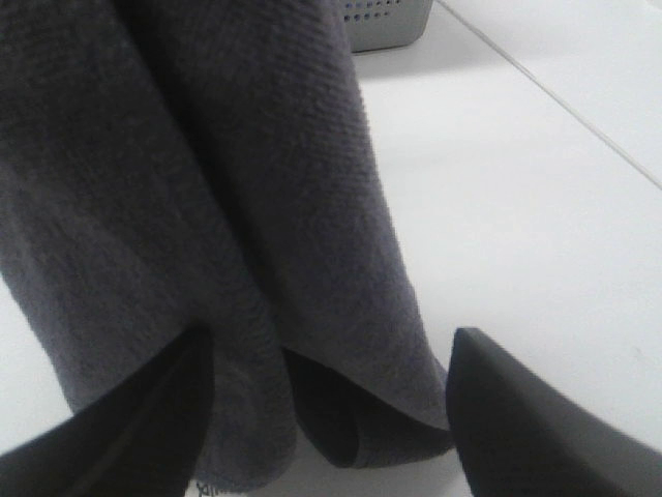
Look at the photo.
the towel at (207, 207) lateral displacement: 2.4cm left
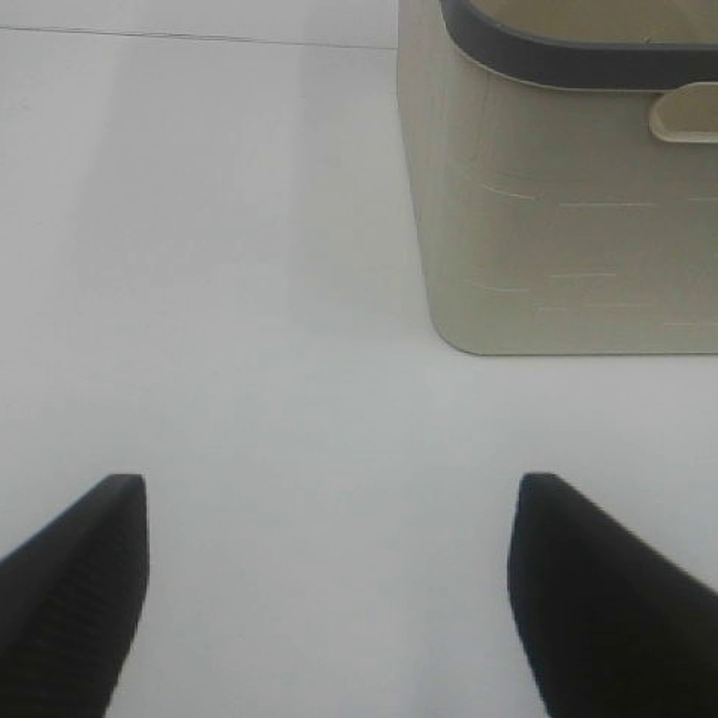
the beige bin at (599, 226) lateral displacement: 14.1cm right
